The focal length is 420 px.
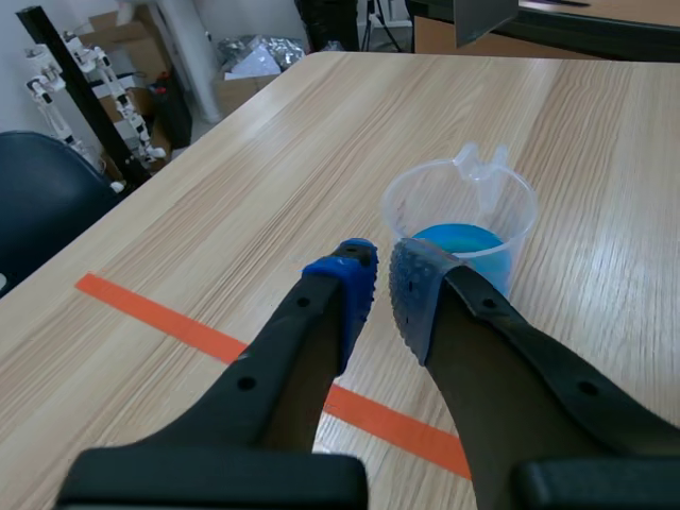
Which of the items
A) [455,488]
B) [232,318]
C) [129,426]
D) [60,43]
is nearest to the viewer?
[455,488]

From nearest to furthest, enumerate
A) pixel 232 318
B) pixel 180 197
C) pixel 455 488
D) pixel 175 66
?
1. pixel 455 488
2. pixel 232 318
3. pixel 180 197
4. pixel 175 66

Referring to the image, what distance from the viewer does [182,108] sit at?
2191 millimetres

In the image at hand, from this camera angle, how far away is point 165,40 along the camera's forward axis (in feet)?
7.116

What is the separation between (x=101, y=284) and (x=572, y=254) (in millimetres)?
410

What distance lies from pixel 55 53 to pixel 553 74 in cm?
163.0

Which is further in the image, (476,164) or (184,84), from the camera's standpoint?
(184,84)

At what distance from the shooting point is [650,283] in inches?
11.58

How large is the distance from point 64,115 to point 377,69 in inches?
63.85

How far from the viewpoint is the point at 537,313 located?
0.955 feet

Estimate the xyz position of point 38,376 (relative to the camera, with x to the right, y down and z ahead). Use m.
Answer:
(-0.238, 0.089, 0.323)

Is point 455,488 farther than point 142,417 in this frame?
No

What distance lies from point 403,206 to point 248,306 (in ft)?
0.486

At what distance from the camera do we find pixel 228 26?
2307mm

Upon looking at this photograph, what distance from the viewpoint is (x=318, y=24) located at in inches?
85.43

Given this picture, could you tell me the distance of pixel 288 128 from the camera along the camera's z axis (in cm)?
54.1

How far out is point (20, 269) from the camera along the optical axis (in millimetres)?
533

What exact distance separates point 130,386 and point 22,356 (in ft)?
0.377

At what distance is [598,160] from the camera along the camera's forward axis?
0.396m

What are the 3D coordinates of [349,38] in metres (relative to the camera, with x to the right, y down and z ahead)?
(0.029, -1.214, 2.250)

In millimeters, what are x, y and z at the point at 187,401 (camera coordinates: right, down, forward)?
(-108, 96, 288)

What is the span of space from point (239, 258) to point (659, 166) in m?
0.392

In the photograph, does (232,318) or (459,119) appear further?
(459,119)
